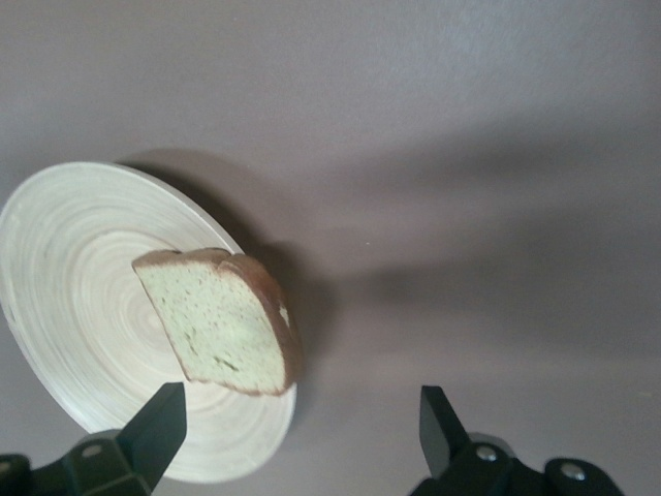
Project the fingertip-to-bread near column 219, row 304 vector onto the approach axis: how long is it?
11 centimeters more.

Project the fingertip-to-plate near column 76, row 222 vector onto the approach axis: how long is it?
18 centimeters more.

The gripper must shift which way to line up with the plate near column 76, row 222, left or right?
Left, no doubt.

Side offset from my fingertips to the bread near column 219, row 304?
7 centimeters left or so.

Vertical misalignment, gripper frame, to the bread near column 219, row 304: how much and which way?
Shift 1 centimeter up to line up.

how much up/down does the arm need to go, in the tool frame, to face the plate near column 76, row 222 straight on
Around 6 centimeters up, I think.

